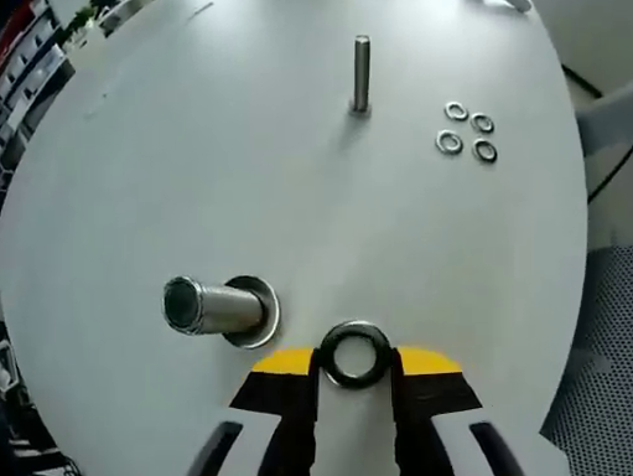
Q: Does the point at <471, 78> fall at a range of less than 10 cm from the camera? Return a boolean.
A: false
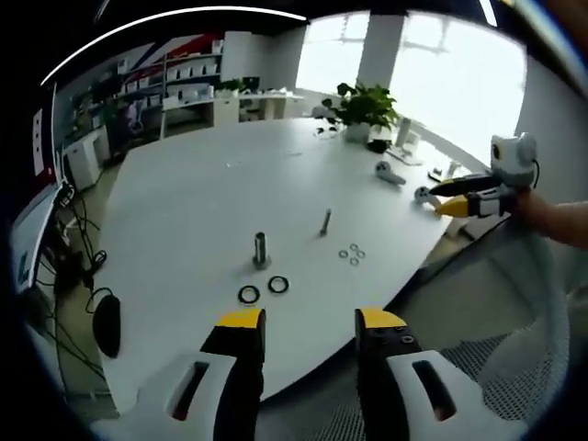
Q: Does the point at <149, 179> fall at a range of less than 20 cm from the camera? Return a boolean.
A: false
